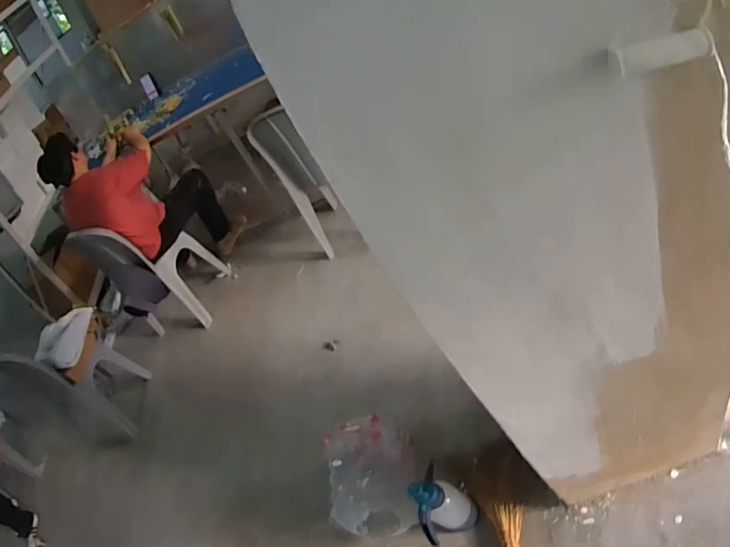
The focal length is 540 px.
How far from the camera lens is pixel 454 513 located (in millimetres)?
1434

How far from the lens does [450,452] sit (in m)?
1.708

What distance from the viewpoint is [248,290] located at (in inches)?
108.10

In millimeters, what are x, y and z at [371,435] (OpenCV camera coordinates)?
(-2, 537, 1745)

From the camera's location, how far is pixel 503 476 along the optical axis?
5.272 feet

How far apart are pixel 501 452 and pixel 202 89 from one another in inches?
89.77

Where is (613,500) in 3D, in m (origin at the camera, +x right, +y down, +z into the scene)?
(0.698, 0.711, 1.391)

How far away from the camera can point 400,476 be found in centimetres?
162.2

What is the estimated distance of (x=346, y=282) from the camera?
2.478 meters

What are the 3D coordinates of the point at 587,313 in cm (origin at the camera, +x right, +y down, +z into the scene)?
(31.2, 6.0, 70.8)

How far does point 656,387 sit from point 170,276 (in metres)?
2.296

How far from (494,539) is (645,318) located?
1054 mm

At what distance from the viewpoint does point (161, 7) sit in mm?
2694

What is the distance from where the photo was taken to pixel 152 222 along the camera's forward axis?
8.097 feet

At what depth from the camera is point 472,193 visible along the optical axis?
537 millimetres
